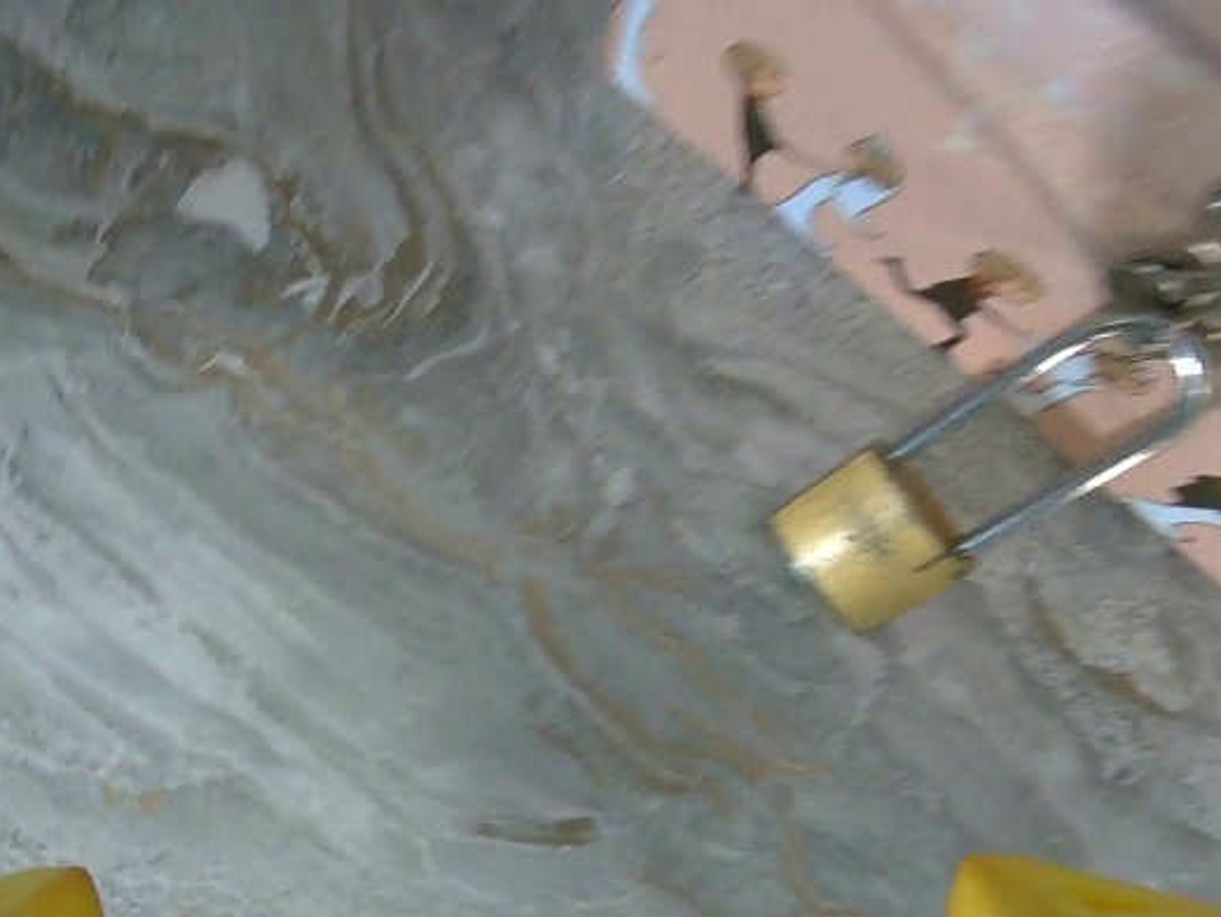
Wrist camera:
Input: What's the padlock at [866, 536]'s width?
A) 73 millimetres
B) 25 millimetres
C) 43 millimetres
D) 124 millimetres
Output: B
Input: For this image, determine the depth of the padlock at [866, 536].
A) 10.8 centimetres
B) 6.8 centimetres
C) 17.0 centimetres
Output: C
